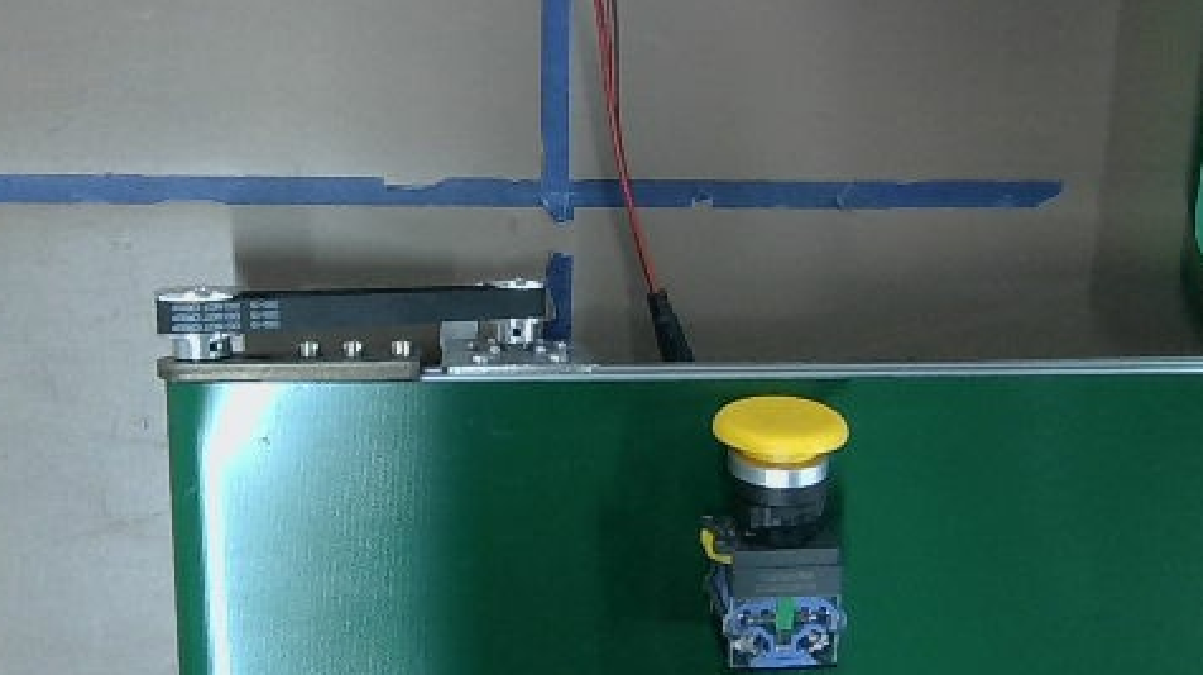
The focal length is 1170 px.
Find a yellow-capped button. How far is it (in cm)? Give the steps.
Location: (782, 433)
Edges: (713, 432), (847, 432)
Apparent size = 847 - 713 = 134 px
True size ≈ 3.9 cm
Distance = focal length · true size / apparent size = 1170 · 3.9 / 134 = 34.1 cm
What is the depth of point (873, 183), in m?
0.43
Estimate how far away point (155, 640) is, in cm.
44.6
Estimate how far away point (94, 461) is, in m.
0.44
